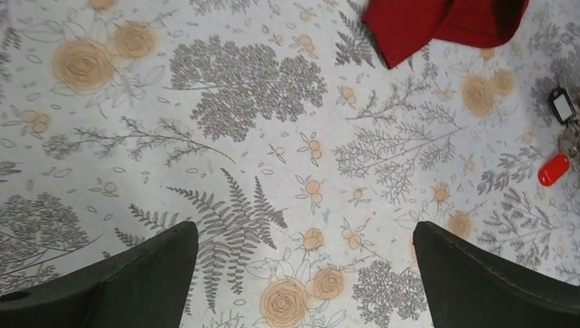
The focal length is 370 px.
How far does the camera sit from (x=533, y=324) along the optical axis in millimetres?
67

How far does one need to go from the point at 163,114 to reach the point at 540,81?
1.349 ft

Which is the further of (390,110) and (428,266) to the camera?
(390,110)

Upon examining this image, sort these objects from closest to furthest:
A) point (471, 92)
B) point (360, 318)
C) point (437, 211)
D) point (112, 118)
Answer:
point (112, 118), point (360, 318), point (437, 211), point (471, 92)

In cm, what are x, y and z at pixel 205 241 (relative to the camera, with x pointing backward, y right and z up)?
(-29.0, -6.5, -6.0)

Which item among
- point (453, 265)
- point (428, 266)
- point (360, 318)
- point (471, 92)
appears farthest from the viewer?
point (471, 92)

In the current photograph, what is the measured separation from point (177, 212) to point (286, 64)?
0.155m

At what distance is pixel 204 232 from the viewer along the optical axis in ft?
0.953

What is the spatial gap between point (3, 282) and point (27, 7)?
193mm

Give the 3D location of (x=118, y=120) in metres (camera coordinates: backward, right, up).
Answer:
(-0.287, -0.128, 0.032)

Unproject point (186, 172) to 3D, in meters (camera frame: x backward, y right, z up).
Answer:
(-0.294, -0.080, -0.007)

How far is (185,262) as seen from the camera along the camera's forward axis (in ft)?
0.442

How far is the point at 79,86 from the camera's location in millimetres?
283

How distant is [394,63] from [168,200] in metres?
0.239

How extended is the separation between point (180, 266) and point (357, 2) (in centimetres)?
31.8

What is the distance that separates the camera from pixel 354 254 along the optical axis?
321 mm

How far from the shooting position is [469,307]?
0.095 meters

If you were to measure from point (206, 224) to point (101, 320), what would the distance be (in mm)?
211

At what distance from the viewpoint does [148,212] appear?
282 mm

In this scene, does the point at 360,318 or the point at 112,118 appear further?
the point at 360,318

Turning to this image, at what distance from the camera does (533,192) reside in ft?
1.272

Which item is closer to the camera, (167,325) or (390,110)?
(167,325)

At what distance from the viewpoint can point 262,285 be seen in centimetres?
29.6
